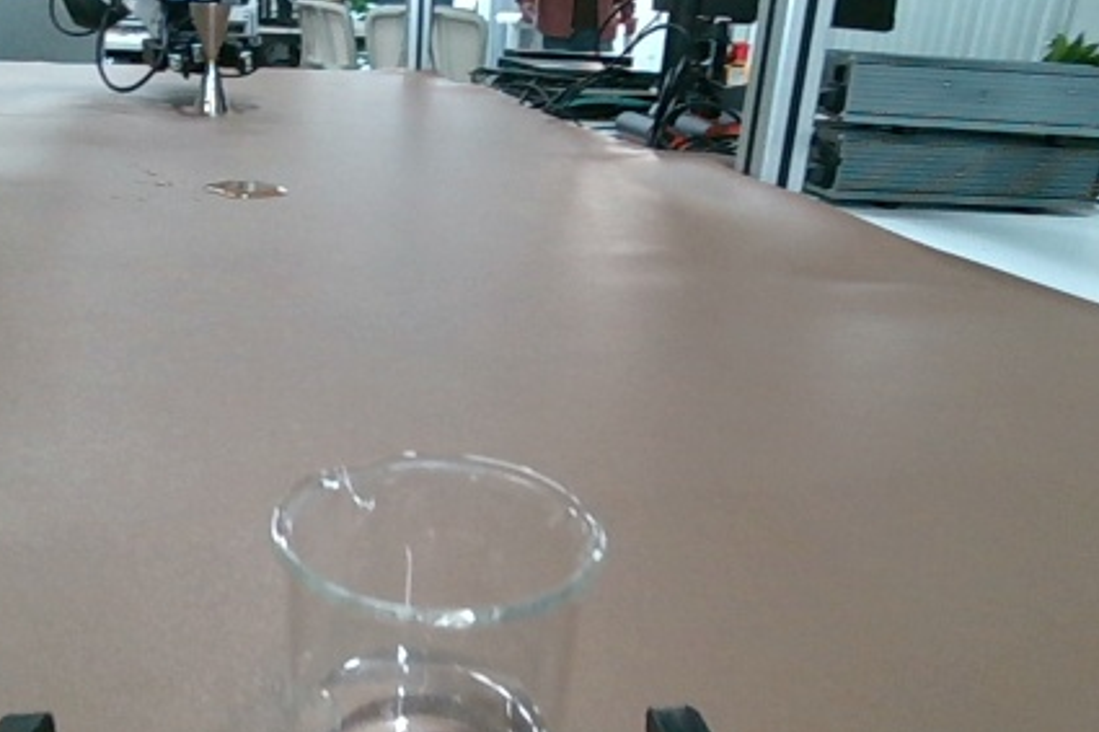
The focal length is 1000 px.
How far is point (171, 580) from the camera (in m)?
0.238
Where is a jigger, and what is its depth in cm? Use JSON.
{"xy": [213, 16], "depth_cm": 111.3}
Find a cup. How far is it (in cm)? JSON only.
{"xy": [443, 572], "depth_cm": 24.2}
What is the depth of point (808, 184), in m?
0.870
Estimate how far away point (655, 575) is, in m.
0.252
